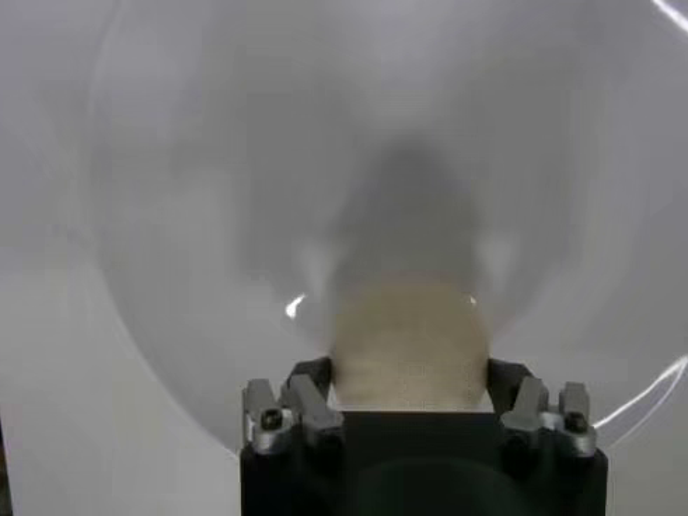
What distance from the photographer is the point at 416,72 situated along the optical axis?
226 mm

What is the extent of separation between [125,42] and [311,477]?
20.0 cm

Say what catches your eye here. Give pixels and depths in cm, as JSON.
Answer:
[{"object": "pale bun", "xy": [407, 344], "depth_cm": 22.2}]

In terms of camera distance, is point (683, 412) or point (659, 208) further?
point (683, 412)

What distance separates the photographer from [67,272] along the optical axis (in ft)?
0.820

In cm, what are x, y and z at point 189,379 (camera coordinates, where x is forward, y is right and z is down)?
(23.6, -7.6, 6.1)

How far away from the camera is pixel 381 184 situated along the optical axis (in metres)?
0.235

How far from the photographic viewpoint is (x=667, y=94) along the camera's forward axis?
8.43 inches

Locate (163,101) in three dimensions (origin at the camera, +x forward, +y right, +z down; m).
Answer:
(0.225, -0.085, -0.074)

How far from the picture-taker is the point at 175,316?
9.32 inches

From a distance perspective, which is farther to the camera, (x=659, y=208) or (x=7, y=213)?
(x=7, y=213)

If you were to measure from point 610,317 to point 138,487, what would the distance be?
10.86 inches

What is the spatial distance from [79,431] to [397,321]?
184 mm

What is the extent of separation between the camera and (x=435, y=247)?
23.8 cm

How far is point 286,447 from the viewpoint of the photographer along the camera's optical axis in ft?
0.475

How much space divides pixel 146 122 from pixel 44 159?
0.061 meters

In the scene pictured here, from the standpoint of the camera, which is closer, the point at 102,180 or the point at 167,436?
the point at 102,180

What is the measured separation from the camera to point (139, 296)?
0.232 metres
